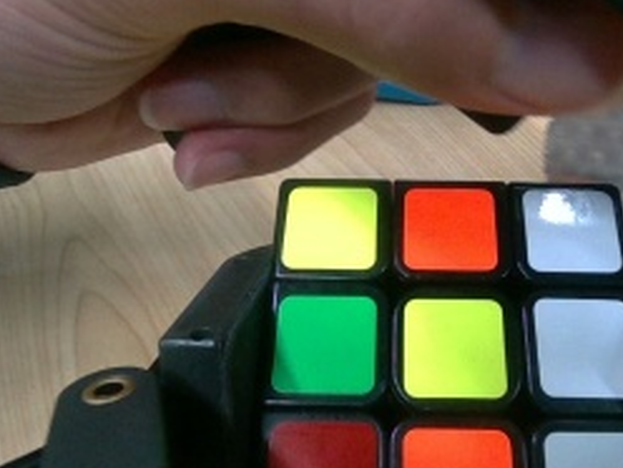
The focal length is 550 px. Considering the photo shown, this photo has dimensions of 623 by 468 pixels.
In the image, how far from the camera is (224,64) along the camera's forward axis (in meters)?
0.094

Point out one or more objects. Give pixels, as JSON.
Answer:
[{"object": "scrambled puzzle cube", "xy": [453, 363]}]

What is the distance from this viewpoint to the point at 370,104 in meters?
0.118

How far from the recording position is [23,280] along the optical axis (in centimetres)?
21.5

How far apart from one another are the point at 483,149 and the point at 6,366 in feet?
0.644

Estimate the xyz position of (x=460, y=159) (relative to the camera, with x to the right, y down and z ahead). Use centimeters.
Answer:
(6.4, -3.2, 22.9)

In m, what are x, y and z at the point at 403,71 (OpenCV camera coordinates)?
(0.011, -0.020, 0.066)

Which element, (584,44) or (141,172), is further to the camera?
(141,172)

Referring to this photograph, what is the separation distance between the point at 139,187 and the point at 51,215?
0.115 ft

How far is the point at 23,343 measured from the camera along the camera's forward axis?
0.197 meters

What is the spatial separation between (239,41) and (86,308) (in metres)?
0.141

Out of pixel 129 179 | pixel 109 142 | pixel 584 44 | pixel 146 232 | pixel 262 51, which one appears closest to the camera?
pixel 584 44

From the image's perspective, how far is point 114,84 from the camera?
9.3cm

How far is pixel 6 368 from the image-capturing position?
0.192 m

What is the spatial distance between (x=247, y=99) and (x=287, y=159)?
0.018m

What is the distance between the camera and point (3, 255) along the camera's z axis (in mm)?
223

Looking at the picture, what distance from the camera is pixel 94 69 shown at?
0.278 feet

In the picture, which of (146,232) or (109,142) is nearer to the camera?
(109,142)
